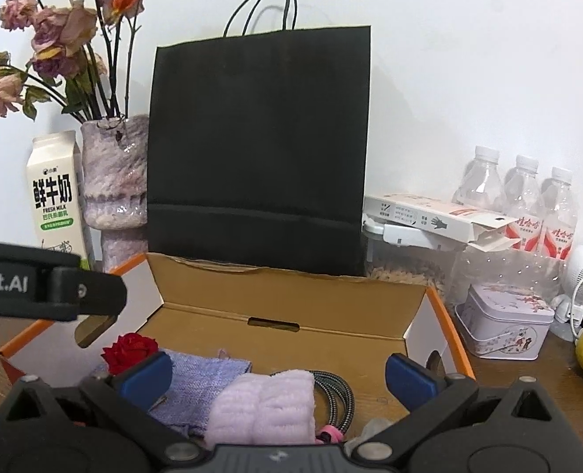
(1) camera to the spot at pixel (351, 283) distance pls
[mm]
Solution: 328mm
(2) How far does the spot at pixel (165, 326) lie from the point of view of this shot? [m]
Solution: 0.338m
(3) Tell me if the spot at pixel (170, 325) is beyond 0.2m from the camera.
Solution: yep
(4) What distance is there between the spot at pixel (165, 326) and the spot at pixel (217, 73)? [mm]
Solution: 286mm
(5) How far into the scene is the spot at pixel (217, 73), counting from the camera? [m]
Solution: 0.320m
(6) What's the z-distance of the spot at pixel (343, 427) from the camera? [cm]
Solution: 20.6cm
